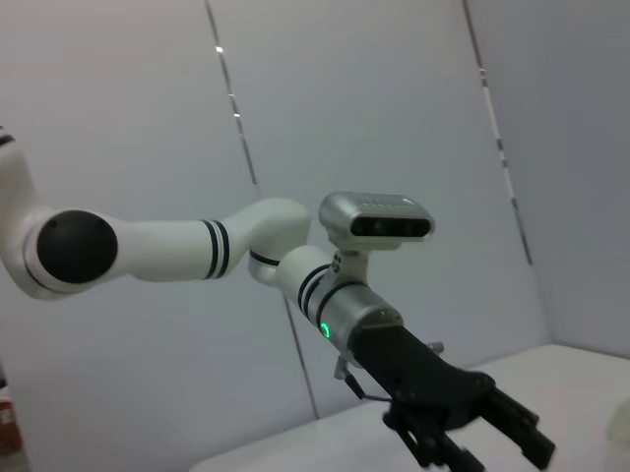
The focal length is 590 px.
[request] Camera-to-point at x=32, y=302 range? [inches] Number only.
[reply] 33.4
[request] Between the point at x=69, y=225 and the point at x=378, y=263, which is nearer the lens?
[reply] point at x=69, y=225
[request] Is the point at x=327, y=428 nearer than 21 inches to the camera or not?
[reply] no
